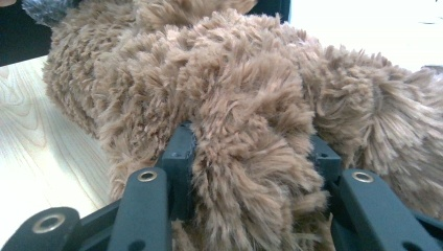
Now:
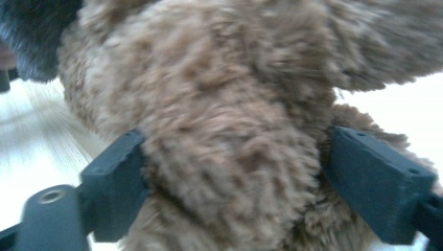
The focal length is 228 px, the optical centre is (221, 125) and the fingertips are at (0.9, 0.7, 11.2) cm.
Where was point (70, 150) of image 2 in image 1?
[11, 147]
